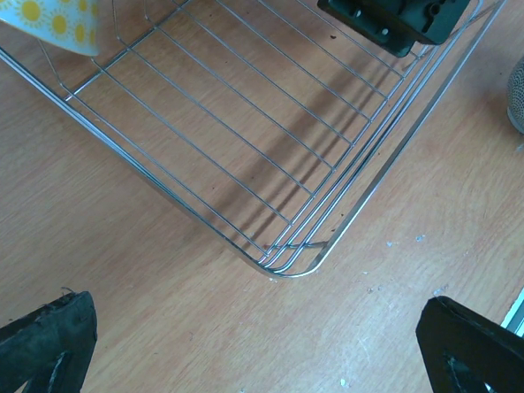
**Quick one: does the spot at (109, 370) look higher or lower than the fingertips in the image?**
Lower

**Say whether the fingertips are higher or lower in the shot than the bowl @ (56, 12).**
Lower

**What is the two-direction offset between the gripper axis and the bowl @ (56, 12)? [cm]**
Left: 12.2 cm and up: 7.9 cm

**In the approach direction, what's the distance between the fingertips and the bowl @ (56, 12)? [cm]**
15.9 cm

